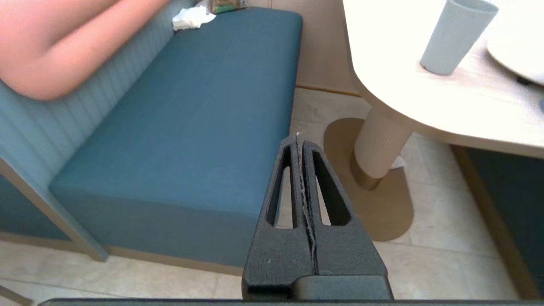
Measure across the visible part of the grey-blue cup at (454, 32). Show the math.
Physical span ~ 6.8 cm
Edge pixels: (438, 20), (471, 45)
Span in pixels = sqrt((471 - 438)**2 + (45 - 20)**2) = 41 px
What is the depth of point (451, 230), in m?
1.138
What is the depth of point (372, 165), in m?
1.113
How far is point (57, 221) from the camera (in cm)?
66.3
